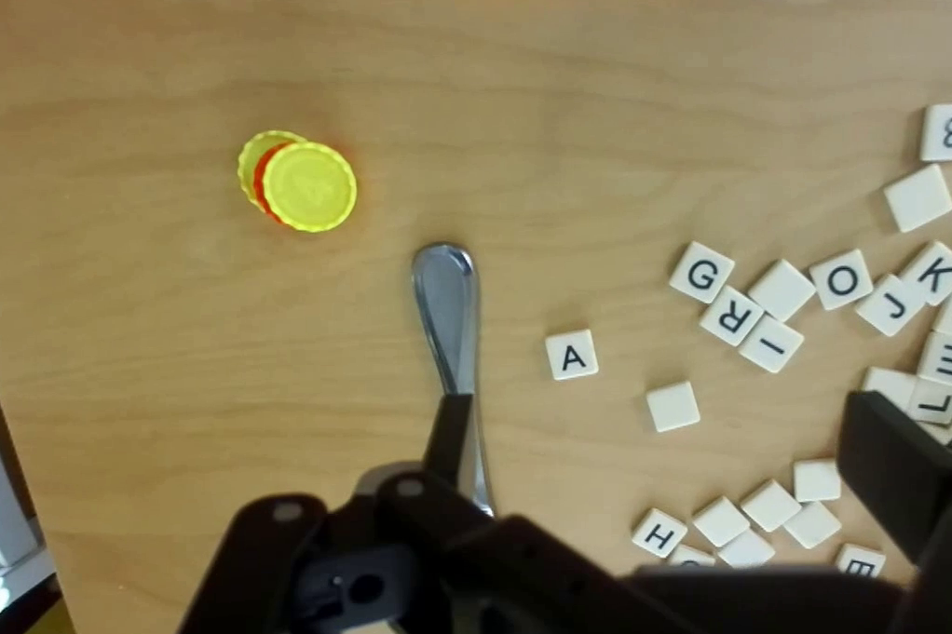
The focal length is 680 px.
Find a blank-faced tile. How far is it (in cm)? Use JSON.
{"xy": [783, 289], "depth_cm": 25.7}
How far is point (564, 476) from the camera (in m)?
0.30
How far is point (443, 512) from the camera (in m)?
0.11
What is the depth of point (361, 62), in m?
0.24
